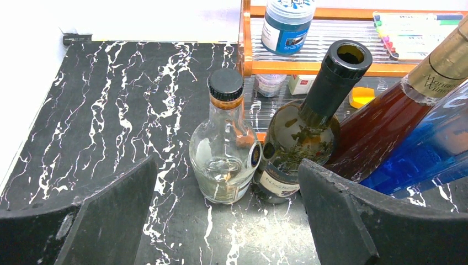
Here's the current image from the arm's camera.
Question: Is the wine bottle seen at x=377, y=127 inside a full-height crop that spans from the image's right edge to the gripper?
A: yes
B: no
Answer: A

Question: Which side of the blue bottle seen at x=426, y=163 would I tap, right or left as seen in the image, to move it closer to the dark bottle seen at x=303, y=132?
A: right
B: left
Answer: A

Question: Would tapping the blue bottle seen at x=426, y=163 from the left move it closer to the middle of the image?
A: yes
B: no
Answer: B

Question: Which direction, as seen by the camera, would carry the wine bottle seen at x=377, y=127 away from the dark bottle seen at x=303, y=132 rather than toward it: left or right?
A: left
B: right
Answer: B

